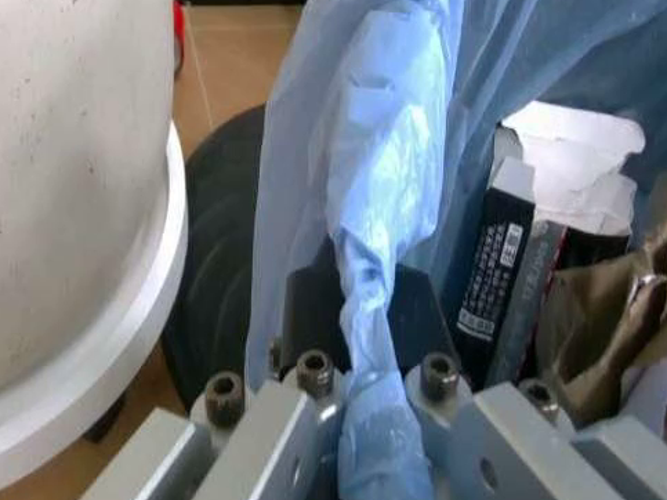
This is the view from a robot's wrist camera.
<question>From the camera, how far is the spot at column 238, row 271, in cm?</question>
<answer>45.5</answer>
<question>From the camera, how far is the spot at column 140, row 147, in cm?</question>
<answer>26.5</answer>
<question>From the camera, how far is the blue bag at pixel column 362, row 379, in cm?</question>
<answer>9.9</answer>
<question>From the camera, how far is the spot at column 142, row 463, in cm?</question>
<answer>7.5</answer>
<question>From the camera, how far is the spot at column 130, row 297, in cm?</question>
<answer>34.3</answer>
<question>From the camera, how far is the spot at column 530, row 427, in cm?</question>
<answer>7.7</answer>
